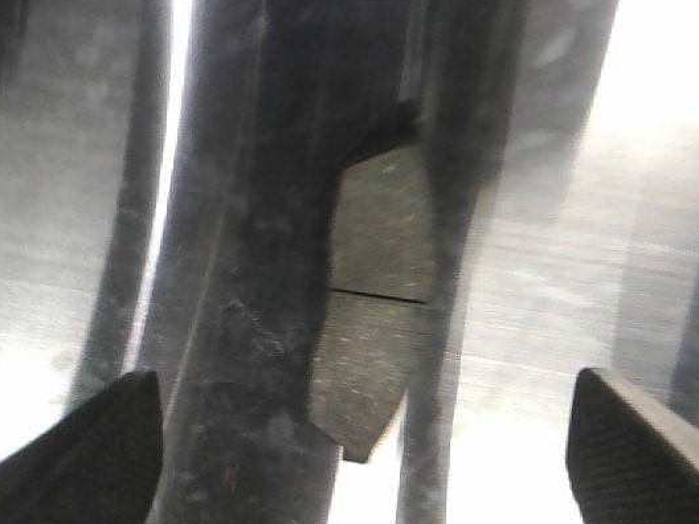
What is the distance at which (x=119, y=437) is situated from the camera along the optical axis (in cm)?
10.2

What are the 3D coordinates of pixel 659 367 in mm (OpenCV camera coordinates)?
(101, 34, 213)

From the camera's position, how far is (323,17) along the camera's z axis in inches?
7.90

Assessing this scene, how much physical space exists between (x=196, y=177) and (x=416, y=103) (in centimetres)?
7.4

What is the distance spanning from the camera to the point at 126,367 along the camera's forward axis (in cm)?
22.5

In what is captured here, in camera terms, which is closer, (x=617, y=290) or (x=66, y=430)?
(x=66, y=430)

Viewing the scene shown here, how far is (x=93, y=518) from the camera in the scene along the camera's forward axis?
0.095m

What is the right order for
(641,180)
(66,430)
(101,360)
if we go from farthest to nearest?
(101,360)
(641,180)
(66,430)

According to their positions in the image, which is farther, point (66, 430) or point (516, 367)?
point (516, 367)

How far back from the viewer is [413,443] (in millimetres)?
222

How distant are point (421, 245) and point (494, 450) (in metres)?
0.078

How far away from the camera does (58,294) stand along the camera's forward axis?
0.725ft

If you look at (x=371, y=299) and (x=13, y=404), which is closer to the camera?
(x=371, y=299)

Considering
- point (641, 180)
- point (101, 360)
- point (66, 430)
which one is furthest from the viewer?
point (101, 360)

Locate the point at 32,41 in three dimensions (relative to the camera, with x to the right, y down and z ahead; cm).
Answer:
(-9.9, -6.9, 20.7)

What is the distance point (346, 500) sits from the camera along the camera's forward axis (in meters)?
0.229

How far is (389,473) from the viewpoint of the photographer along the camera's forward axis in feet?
0.740

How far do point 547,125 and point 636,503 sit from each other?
0.435 feet

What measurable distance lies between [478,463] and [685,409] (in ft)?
0.230

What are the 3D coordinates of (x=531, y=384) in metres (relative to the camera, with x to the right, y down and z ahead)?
(0.060, 0.041, 0.216)

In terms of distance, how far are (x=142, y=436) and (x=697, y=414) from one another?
7.20 inches

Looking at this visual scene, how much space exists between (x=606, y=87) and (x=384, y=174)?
0.240 ft

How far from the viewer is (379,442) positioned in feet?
0.702
